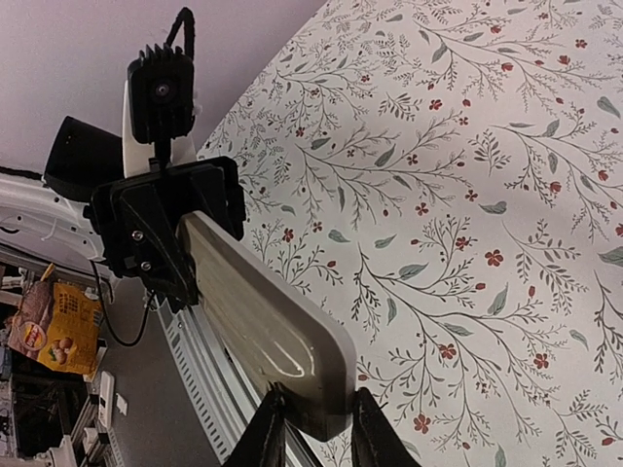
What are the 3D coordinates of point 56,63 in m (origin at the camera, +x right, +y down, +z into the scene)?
(-0.469, -0.307, 0.428)

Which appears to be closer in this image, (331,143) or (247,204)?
(331,143)

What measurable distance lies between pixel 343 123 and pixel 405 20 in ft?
0.684

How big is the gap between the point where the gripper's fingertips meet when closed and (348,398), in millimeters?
13

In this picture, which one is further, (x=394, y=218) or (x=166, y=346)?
(x=166, y=346)

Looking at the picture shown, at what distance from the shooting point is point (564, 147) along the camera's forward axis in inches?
10.16

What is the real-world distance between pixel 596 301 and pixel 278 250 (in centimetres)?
36.8

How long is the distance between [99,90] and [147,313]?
44.7cm

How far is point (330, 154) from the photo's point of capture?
17.15 inches

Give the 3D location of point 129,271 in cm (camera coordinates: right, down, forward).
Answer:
(-12.3, 2.7, 20.0)

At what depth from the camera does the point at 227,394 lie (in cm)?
40.9

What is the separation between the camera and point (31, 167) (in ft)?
1.627

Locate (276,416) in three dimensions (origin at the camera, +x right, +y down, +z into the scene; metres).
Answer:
(-0.010, 0.049, 0.079)

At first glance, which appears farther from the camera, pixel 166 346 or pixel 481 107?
pixel 166 346

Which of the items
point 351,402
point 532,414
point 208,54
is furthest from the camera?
point 208,54

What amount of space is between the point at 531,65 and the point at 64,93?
74.7 centimetres

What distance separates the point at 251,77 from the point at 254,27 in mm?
113

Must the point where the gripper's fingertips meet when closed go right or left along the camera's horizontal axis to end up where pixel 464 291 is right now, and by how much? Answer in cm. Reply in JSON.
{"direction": "right", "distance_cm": 14.0}

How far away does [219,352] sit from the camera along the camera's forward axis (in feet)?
1.453

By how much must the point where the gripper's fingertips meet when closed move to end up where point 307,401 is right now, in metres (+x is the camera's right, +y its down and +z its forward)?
(-0.003, -0.004, -0.007)

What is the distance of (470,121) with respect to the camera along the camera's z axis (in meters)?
0.330

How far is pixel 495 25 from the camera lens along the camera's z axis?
1.111 ft

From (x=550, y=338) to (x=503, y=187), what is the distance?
0.150 m

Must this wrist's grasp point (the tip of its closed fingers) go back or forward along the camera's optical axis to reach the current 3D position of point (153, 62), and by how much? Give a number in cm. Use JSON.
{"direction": "forward", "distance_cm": 4.7}

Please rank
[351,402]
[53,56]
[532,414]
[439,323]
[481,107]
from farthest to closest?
[53,56]
[481,107]
[439,323]
[532,414]
[351,402]

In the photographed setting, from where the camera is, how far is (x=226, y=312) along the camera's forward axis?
0.117 m

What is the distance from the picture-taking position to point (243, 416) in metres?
0.382
